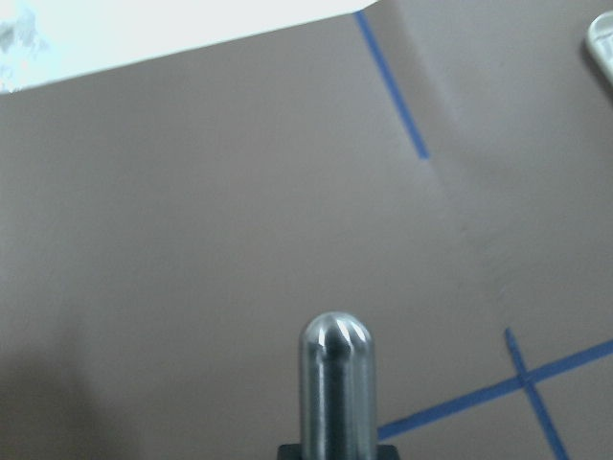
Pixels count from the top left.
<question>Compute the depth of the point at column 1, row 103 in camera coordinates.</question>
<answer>Somewhere near 43.0 cm.</answer>
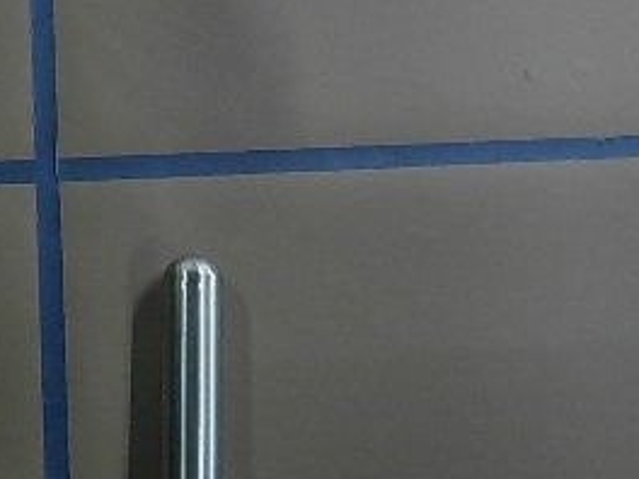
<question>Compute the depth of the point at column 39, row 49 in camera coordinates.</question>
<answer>Somewhere near 45.5 cm.</answer>
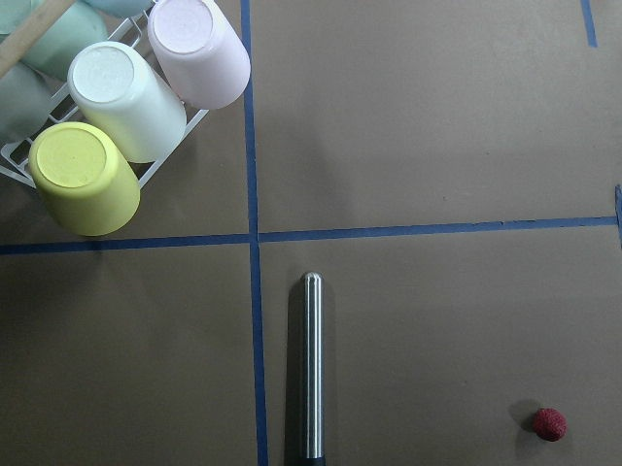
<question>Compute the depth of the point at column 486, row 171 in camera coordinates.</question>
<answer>Somewhere near 49.2 cm.</answer>
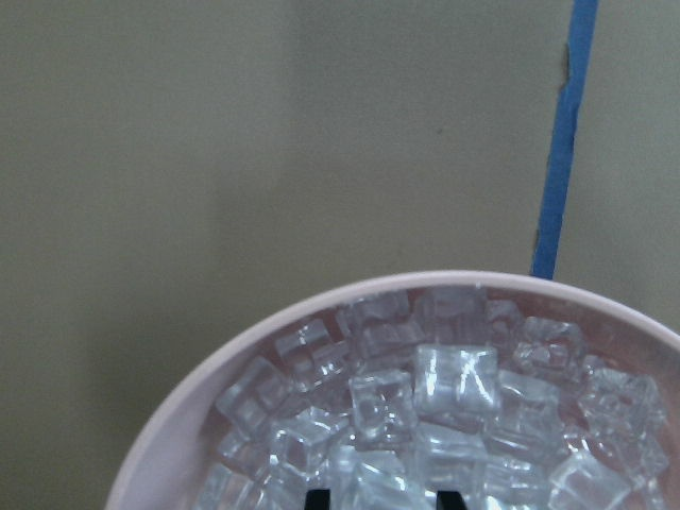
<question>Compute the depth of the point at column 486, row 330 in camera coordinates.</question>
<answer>Somewhere near 16.9 cm.</answer>
